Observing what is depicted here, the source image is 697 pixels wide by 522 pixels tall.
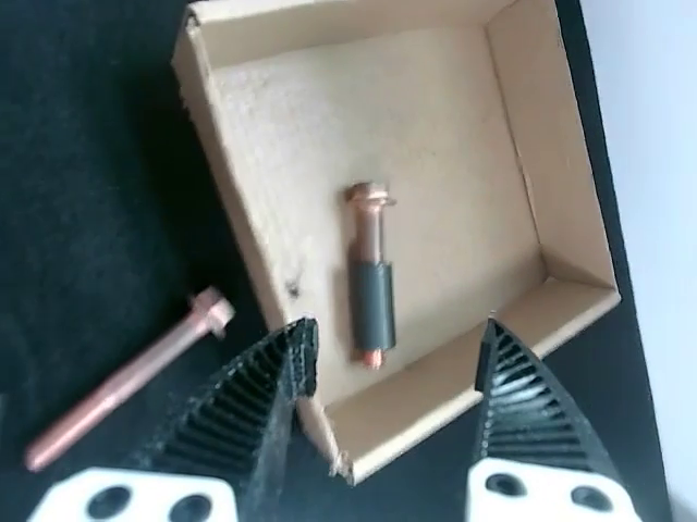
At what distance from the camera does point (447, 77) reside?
0.258 metres

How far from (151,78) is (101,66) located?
0.69 inches

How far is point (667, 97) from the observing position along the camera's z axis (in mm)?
309

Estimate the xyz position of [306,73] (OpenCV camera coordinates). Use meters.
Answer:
(-0.016, -0.079, 0.217)

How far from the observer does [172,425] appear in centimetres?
9.0

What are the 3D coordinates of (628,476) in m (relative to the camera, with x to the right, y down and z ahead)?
(0.204, 0.160, 0.355)

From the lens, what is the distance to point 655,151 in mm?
327

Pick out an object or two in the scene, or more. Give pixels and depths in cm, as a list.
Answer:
- sleeved bolt (373, 295): 22.3 cm
- box (550, 143): 26.6 cm
- black cloth (88, 163): 17.7 cm
- loose bolt (125, 383): 17.4 cm

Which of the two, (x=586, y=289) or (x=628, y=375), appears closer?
(x=586, y=289)

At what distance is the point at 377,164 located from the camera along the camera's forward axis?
9.27 inches

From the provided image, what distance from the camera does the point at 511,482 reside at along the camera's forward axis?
8.2cm

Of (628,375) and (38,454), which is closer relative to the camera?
(38,454)

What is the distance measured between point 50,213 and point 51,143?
24mm

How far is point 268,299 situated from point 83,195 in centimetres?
7.5

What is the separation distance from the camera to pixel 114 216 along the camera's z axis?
0.182 meters

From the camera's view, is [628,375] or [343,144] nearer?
[343,144]

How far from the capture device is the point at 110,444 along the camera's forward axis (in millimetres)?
180

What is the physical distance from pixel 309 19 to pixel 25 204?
0.120 m
